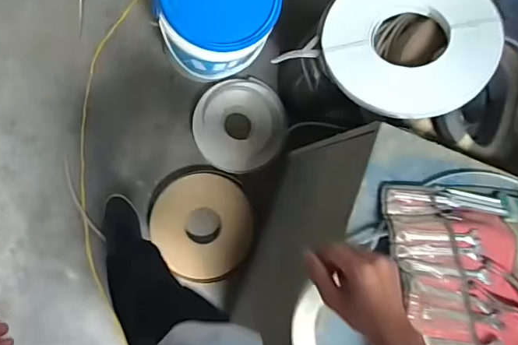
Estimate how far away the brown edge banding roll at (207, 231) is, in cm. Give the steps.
Endpoints: (197, 165), (197, 282)
Real size ≈ 35.3 cm
Size in the image = 282 − 165 = 117 px
Focal length ≈ 440 px
Distance = focal length × real size / size in the image = 440 × 35.3 / 117 = 132.8 cm
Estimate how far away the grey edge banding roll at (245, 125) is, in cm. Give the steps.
Endpoints: (239, 77), (239, 174)
Real size ≈ 29.8 cm
Size in the image = 174 − 77 = 97 px
Distance = focal length × real size / size in the image = 440 × 29.8 / 97 = 135.2 cm
